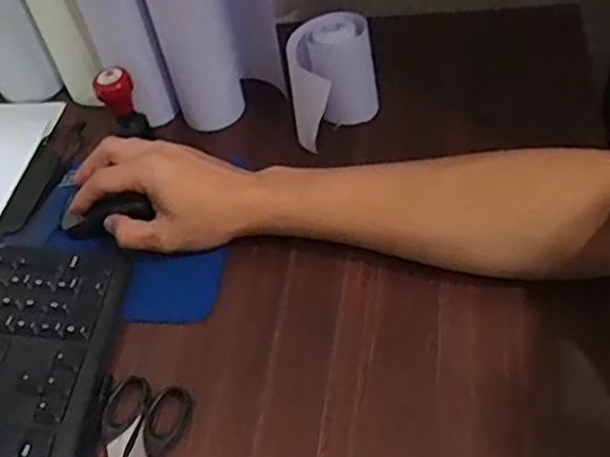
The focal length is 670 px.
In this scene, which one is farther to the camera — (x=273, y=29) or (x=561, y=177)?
(x=273, y=29)

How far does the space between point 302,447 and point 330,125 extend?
0.321 meters

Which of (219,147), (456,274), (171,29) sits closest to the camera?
(456,274)

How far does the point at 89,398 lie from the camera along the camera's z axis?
0.446 m

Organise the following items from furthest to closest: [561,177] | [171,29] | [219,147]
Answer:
[219,147]
[171,29]
[561,177]

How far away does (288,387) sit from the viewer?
0.440 meters

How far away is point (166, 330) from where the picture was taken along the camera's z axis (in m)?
0.487

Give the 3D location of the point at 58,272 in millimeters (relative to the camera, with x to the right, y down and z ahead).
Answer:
(-193, 34, 510)

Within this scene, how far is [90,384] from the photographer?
45.2 centimetres

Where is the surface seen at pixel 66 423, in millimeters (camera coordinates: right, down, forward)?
(-159, 130, 430)

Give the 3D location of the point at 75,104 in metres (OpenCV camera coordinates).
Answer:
(-0.248, -0.134, 0.712)

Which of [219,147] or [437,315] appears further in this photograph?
[219,147]

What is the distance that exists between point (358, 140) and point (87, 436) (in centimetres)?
37.0

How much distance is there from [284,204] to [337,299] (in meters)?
0.081

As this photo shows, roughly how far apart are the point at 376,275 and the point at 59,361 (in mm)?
233

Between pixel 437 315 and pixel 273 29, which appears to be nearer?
pixel 437 315

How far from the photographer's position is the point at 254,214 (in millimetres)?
502

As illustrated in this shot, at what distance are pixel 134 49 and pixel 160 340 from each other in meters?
0.280

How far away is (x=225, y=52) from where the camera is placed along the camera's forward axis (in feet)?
2.061

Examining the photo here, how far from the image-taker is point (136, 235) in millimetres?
518

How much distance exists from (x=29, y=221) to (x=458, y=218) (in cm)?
36.6

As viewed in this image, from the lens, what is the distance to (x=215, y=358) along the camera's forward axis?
1.529 feet

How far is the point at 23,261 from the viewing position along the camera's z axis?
1.709 feet
